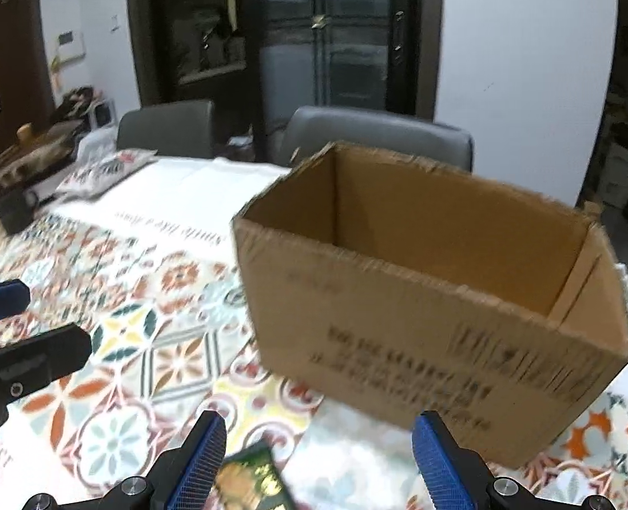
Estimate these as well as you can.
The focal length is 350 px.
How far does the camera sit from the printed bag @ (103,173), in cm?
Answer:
65.4 centimetres.
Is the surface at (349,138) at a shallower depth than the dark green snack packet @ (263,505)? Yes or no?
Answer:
No.
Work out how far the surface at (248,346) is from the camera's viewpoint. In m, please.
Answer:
0.314 metres.
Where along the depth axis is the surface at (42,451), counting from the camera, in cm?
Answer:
21.2 centimetres.
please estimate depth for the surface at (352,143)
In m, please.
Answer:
0.641 metres.
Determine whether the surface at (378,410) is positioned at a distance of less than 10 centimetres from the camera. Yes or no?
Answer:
No.
